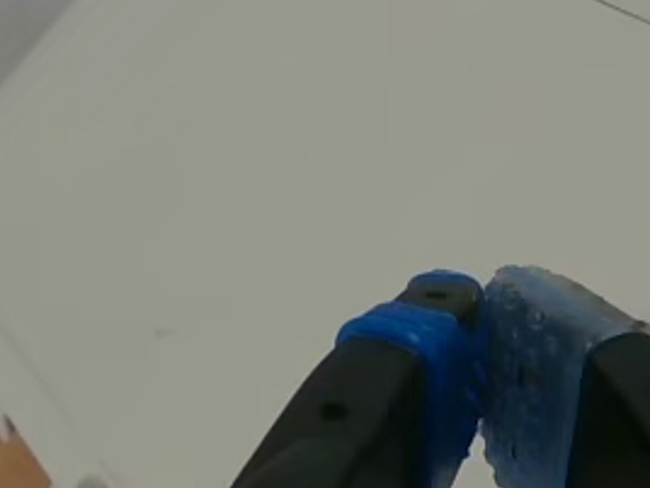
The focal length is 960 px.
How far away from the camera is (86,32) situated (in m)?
0.487

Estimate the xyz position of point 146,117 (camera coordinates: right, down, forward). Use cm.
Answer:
(-7.9, -5.6, 43.7)

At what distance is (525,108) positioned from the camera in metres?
0.339

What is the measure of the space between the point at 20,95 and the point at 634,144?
12.36 inches

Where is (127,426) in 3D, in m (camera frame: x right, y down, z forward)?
(-0.074, 0.069, 0.366)

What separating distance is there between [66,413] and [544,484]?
1.047 ft

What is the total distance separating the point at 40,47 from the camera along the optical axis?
50.1cm

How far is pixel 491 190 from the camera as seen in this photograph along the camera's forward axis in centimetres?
33.2

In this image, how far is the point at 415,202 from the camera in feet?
1.134

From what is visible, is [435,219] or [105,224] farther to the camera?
[105,224]

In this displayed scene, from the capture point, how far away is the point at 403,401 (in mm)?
87

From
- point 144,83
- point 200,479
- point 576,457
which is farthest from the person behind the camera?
point 144,83

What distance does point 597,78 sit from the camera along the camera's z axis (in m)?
0.329

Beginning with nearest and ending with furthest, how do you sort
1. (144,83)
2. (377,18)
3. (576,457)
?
(576,457)
(377,18)
(144,83)

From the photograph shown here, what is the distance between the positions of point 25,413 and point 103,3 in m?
0.213

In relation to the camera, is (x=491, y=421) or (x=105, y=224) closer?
(x=491, y=421)

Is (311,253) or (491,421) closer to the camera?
(491,421)

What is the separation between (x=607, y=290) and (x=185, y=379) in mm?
160

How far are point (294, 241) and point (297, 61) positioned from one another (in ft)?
0.280

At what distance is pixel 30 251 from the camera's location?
0.437m

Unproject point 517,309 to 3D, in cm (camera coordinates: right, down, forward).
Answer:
(2.0, 0.7, 9.5)

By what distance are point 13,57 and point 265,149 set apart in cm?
32.8

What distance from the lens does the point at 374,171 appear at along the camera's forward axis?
0.361 m
